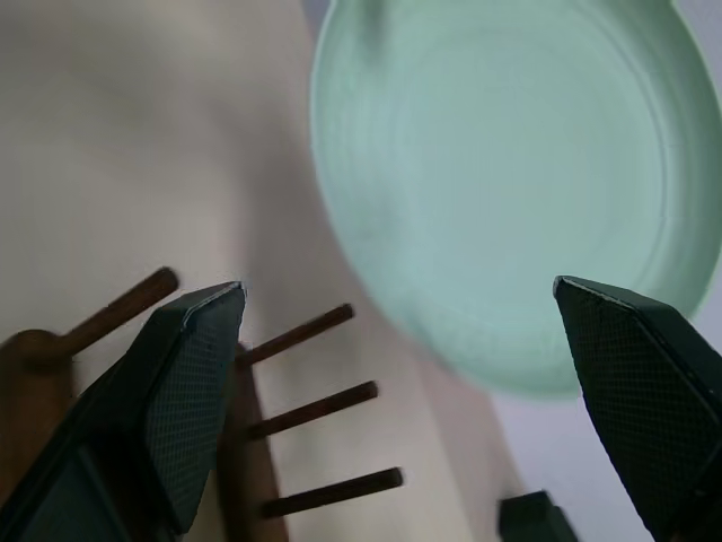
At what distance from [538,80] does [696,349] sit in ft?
0.577

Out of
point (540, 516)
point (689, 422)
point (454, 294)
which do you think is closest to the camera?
point (689, 422)

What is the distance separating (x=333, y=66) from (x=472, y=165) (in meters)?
0.074

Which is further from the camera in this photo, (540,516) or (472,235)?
(540,516)

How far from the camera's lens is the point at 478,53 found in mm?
201

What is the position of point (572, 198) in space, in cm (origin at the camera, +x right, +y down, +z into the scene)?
(10.1, -3.3, 20.6)

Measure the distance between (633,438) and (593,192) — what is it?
163mm

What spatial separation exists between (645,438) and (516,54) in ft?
0.609

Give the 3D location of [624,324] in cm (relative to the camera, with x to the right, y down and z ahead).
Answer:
(4.6, 0.9, 7.5)

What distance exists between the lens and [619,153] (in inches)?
8.32

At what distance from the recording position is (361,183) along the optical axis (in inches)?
7.38

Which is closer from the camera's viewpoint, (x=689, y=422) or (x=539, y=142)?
(x=689, y=422)

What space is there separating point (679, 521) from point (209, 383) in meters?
0.076

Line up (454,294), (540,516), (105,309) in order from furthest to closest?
(540,516)
(454,294)
(105,309)

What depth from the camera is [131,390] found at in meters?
0.060

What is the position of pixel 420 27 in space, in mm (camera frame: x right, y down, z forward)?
(28, -105, 193)

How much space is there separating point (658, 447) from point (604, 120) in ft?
0.620

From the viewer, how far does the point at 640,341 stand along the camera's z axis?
0.232 ft

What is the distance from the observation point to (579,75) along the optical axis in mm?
210

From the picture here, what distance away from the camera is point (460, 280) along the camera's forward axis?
0.198 meters

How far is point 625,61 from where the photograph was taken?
0.692ft

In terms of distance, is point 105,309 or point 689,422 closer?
point 689,422

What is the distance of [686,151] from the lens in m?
0.209
